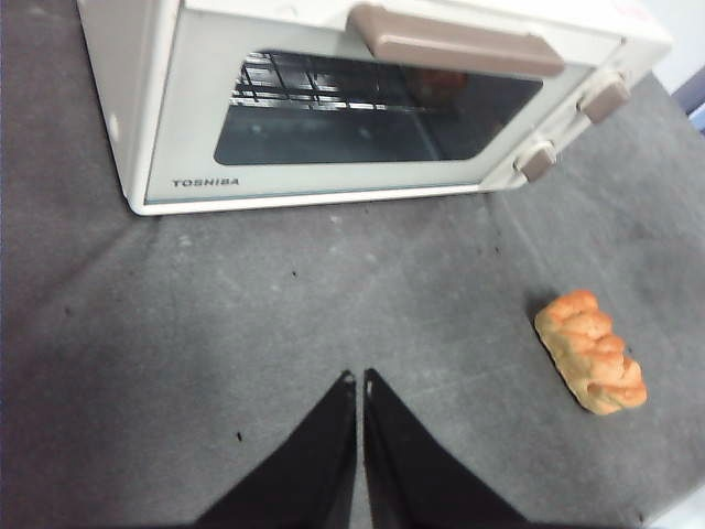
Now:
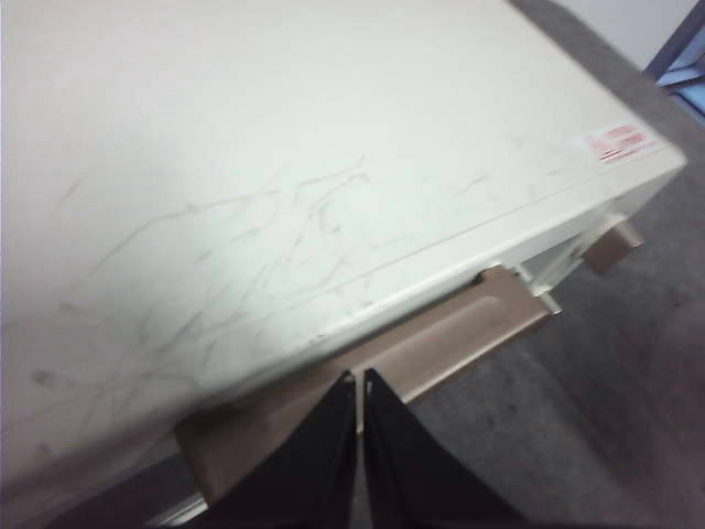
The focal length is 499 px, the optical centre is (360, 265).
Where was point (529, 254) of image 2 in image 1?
[559, 48]
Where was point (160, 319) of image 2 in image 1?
out of view
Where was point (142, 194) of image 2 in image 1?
out of view
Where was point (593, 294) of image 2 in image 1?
[575, 206]
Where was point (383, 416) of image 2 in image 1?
on the gripper
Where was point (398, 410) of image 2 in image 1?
on the gripper
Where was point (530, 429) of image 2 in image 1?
[507, 266]
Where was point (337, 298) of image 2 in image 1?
out of view
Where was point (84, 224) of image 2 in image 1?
out of view
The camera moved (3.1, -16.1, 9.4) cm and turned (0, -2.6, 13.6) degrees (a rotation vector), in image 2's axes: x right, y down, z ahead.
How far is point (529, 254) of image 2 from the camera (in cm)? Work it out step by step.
Match in image 1: (559, 48)
Lens distortion: small
With the camera's turn undone = (559, 48) rotated by (0, 2.6, -13.6) degrees = (527, 0)
Parallax in y = 0 − 254 = -254 px
Pixels from centre = 0 − 265 = -265 px
Depth = (focal length × move down − pixels from centre × move ahead) / parallax = (499 × (-16.1) − (-265) × 9.4) / (-254) = (-8033.9 − (-2491)) / (-254) = -5542.9 / (-254) = 21.8 cm
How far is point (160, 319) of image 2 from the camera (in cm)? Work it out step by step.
Match in image 1: out of view, so can't triangulate
Depth by eye ≈ 13.4 cm
